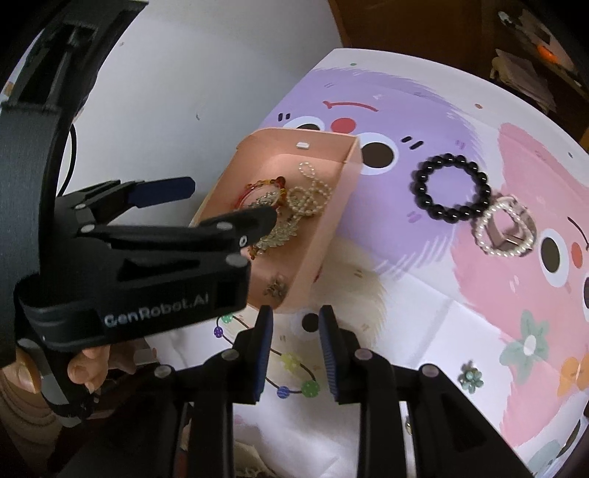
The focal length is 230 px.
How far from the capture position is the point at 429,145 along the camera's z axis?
204mm

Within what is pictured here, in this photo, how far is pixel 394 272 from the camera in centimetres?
18.4

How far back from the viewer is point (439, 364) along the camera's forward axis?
0.479 ft

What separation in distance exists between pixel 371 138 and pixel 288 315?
0.218 metres

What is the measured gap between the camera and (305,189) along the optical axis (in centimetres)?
23.1

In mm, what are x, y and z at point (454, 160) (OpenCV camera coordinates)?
(169, -99, 180)

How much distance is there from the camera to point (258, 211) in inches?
4.57

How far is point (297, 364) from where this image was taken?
0.615ft

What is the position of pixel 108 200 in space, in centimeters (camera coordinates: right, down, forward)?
(-11.1, -3.2, 9.7)

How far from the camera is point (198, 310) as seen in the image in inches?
2.50

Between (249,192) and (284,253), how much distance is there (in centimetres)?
9.1

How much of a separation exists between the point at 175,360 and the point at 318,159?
0.987 feet

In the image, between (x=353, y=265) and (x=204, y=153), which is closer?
(x=353, y=265)

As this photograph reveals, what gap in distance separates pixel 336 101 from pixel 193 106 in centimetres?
56.2

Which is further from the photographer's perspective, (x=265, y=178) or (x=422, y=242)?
(x=265, y=178)

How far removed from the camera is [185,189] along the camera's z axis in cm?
15.9

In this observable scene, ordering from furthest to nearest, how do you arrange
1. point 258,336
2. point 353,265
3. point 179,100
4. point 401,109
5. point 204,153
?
point 204,153 → point 179,100 → point 401,109 → point 353,265 → point 258,336

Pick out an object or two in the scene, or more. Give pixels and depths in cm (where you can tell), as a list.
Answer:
- black bead bracelet (451,189)
- small green flower earring (470,379)
- pink box (331,221): 19.2 cm
- pearl bracelet (504,228)
